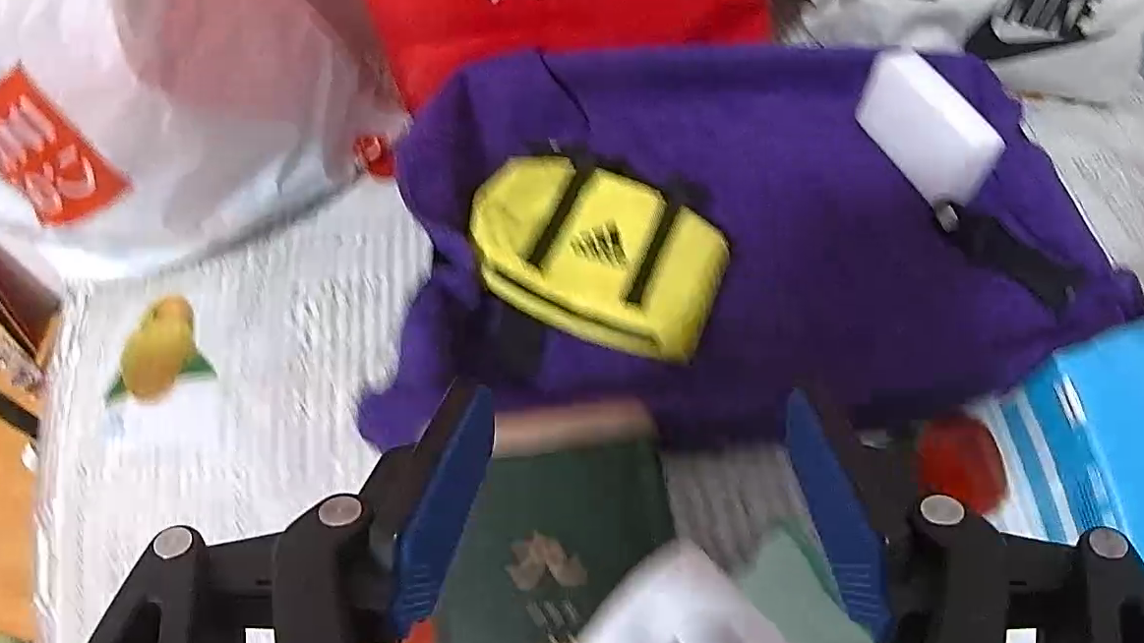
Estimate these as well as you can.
(1) Does the white block @ <915, 116> fall inside the left half of the frame?
Solution: no
(2) After img = np.fliplr(img), which side of the yellow pouch is the white block @ <915, 116> on, right or left?
Solution: left
(3) If paint floods the photo upward from the bottom, does the yellow pouch stay clear of it longer than the white block @ <915, 116>?
Solution: no
